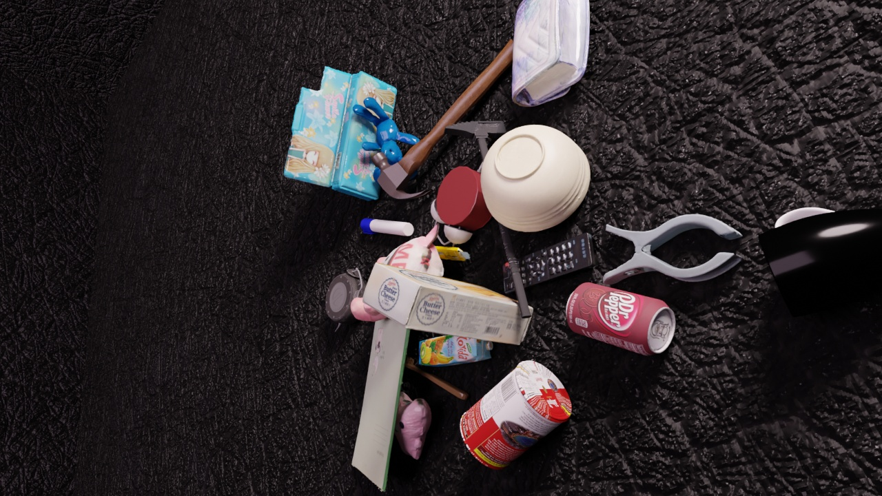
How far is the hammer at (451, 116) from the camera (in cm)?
103.9
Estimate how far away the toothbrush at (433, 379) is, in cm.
97.2
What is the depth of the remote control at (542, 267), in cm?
84.8
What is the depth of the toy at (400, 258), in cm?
98.4
